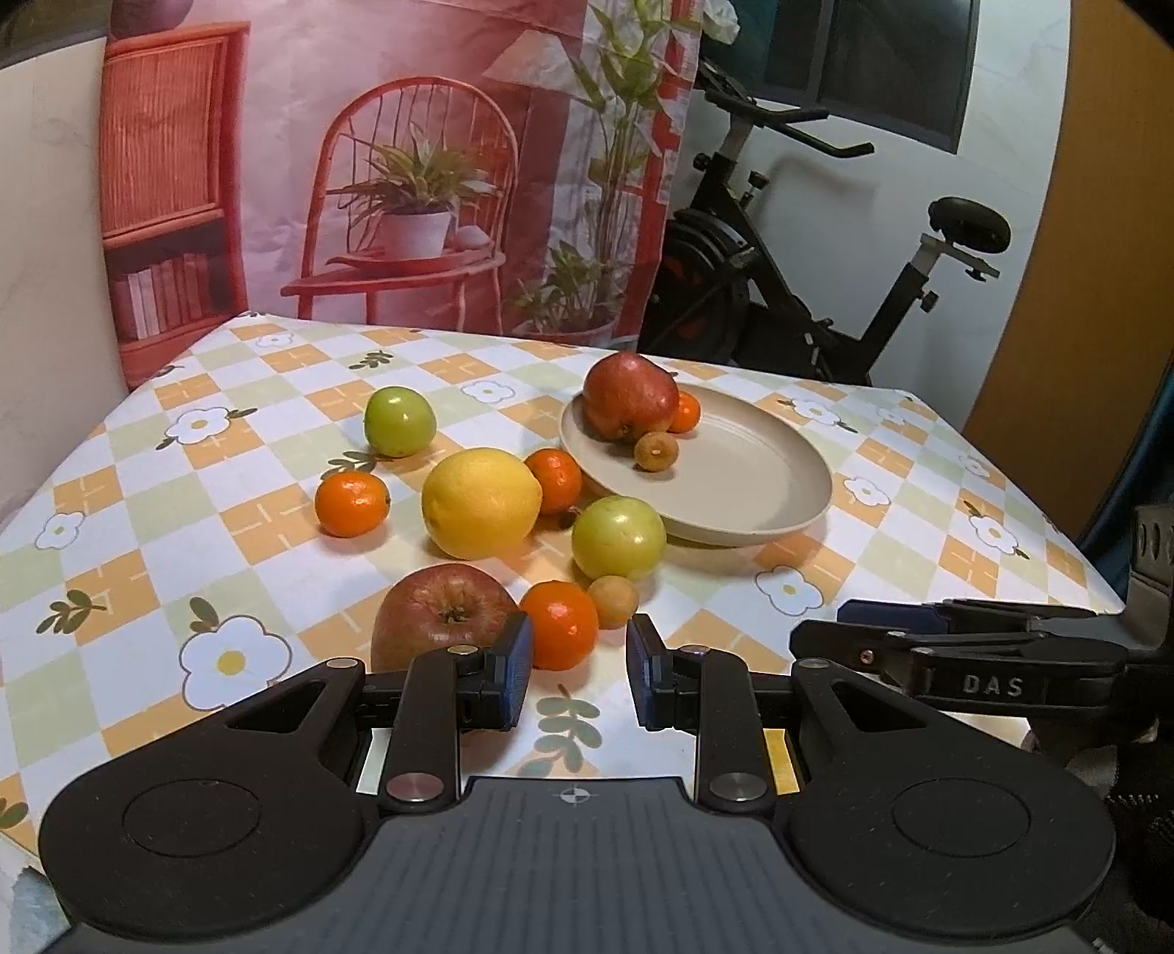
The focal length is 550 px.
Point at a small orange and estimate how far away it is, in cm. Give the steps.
Pixel: (352, 501)
Endpoints: (350, 472), (354, 537)
Span in the image = √((354 - 350)² + (537 - 472)²) = 65 px
Actual span ≈ 3.4 cm
Distance from the camera = focal length · actual span / span in the image = 550 · 3.4 / 65 = 28.8 cm
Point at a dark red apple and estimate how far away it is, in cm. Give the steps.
Pixel: (446, 604)
Endpoints: (373, 630), (508, 592)
Span in the image = √((508 - 373)² + (630 - 592)²) = 140 px
Actual span ≈ 5.1 cm
Distance from the camera = focal length · actual span / span in the image = 550 · 5.1 / 140 = 20.0 cm
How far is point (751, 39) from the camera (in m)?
1.315
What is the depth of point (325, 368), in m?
0.442
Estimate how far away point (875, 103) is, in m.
1.138
